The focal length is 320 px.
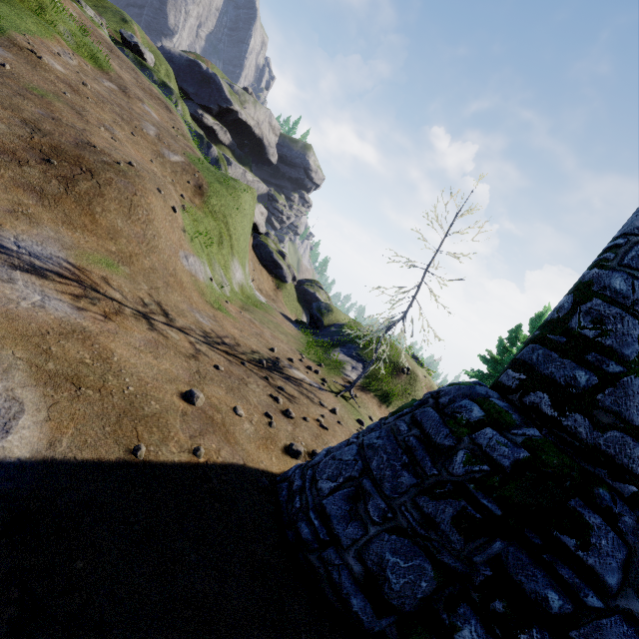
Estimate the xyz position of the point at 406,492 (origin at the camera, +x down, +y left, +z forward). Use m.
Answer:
(1.98, -1.00, 3.65)

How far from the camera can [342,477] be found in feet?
13.5

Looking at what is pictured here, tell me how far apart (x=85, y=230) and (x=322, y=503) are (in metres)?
9.24

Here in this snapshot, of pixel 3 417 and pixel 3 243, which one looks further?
pixel 3 243

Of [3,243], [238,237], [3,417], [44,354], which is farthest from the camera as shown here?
[238,237]

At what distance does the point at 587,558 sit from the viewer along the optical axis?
10.2ft

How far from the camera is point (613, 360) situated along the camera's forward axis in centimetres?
377

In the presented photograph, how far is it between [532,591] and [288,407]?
5.45m

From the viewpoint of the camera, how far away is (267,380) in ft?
28.1

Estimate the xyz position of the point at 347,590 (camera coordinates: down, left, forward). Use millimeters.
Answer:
(2920, -307, 3441)

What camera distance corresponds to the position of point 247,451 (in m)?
5.01

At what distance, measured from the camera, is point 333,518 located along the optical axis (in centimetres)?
380

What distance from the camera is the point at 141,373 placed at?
16.1ft

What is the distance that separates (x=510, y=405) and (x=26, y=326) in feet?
21.1

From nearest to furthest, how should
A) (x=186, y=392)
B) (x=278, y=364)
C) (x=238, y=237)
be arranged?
(x=186, y=392), (x=278, y=364), (x=238, y=237)

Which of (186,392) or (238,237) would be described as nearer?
(186,392)

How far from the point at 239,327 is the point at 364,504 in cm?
929

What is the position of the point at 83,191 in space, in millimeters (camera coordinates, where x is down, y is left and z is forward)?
(-3758, 6917, 9359)

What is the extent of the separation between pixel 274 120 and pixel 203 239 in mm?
66474

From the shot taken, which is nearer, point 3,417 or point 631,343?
point 3,417

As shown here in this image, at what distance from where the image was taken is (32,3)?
1942 cm

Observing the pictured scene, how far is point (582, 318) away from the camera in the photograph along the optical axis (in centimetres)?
404

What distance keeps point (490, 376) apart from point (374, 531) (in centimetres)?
2862
